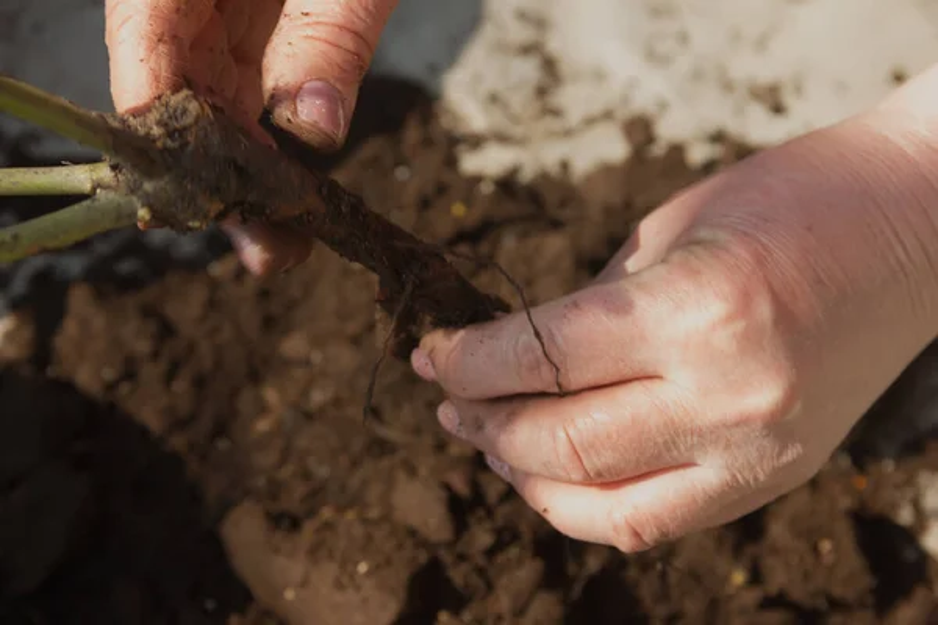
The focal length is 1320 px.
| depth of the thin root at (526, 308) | 26.0 cm. |
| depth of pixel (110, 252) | 38.8 cm. |
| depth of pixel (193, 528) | 35.0 cm. |
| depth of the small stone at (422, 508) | 32.8 cm. |
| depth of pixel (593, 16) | 42.2 cm. |
